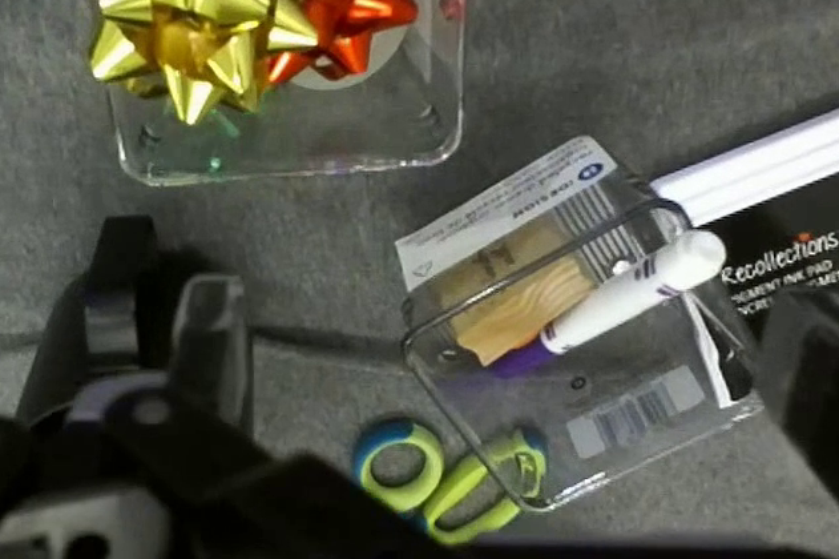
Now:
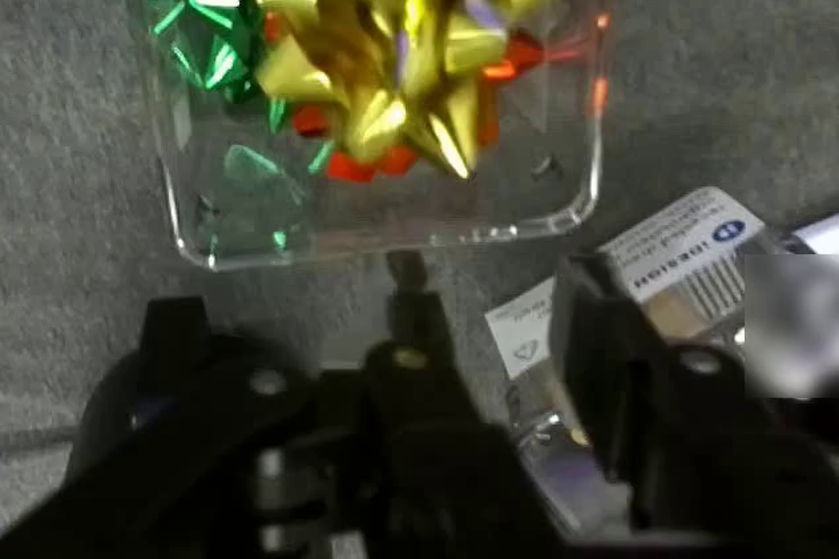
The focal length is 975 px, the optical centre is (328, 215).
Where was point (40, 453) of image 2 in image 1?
[14, 354]
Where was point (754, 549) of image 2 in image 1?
on the gripper
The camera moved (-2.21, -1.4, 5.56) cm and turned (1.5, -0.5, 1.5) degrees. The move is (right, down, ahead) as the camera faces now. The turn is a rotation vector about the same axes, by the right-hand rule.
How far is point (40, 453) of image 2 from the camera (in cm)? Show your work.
In image 1: (14, 354)
Lens distortion: small
With the camera's turn undone = (14, 354) rotated by (-1.5, 0.5, -1.5) degrees = (26, 388)
Parallax in y = 388 − 453 = -65 px
Pixels from centre = 388 − 215 = 173 px
Depth = (focal length × move down − pixels from centre × move ahead) / parallax = (975 × (-1.4) − 173 × 5.56) / (-65) = (-1365 − 961.88) / (-65) = -2326.88 / (-65) = 35.8 cm
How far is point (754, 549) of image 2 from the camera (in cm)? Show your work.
In image 1: it moves with the camera, so can't triangulate
Estimated depth ≈ 8.9 cm
